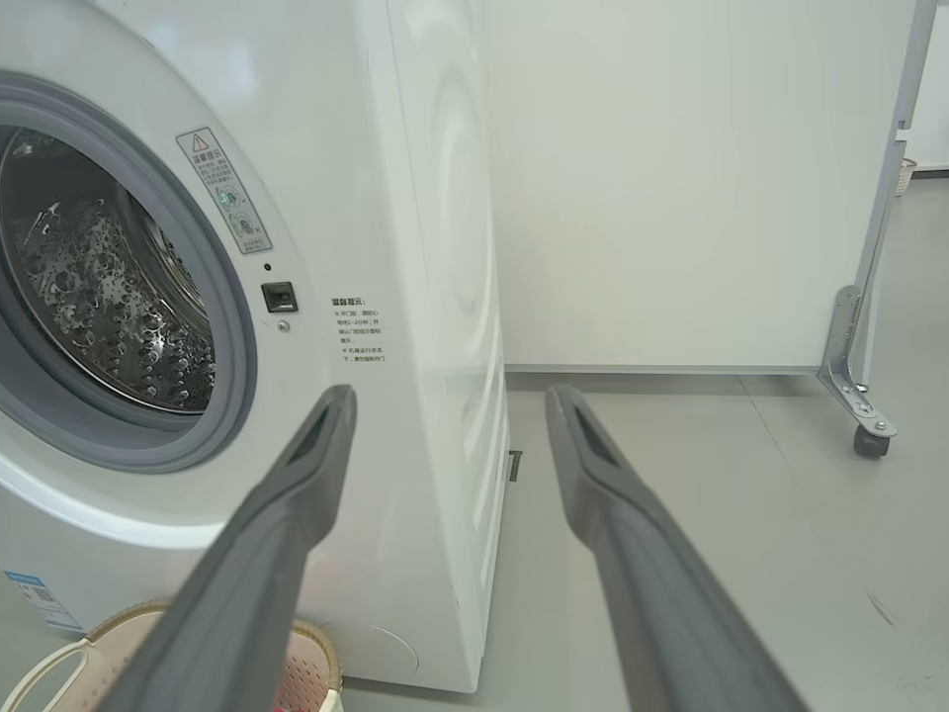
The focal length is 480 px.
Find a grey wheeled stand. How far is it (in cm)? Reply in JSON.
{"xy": [873, 433], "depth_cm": 74.2}
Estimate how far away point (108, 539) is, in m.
0.497
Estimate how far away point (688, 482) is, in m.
0.787
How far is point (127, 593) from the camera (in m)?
0.550
